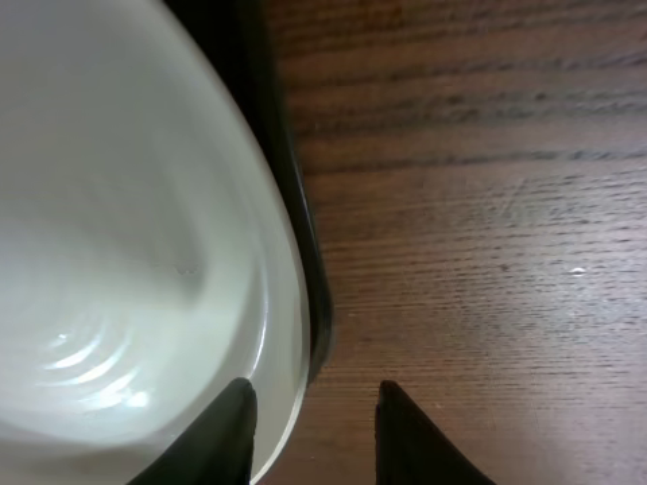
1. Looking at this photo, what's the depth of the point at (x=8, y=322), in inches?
5.4
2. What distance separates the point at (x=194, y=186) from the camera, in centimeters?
11.1
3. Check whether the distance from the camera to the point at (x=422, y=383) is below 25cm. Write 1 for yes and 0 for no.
1
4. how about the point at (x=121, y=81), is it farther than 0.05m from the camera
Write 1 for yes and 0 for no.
1
